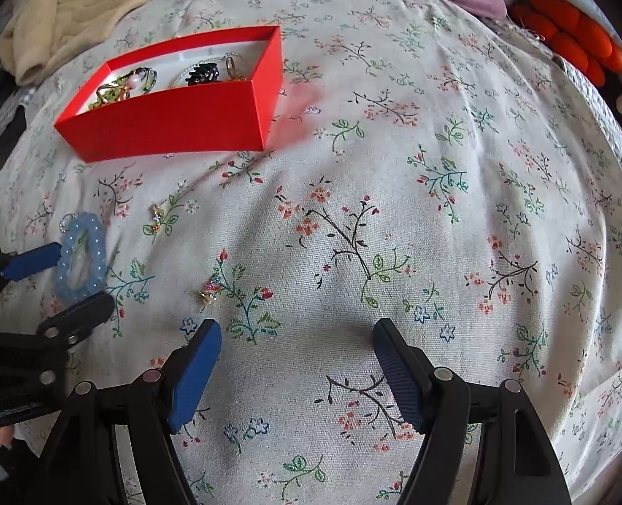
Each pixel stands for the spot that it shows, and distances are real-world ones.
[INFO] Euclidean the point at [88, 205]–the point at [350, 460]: 243 mm
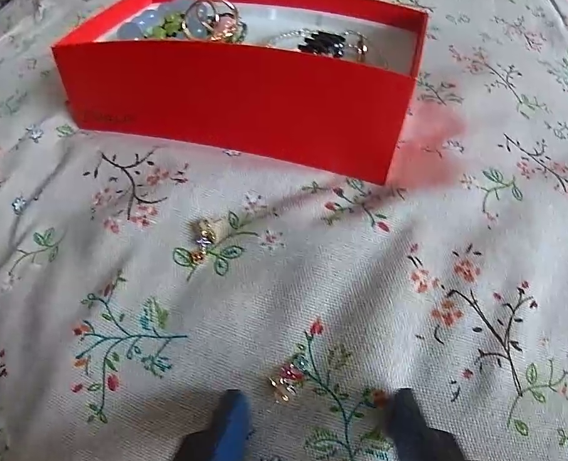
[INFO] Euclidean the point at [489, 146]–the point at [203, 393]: 182 mm
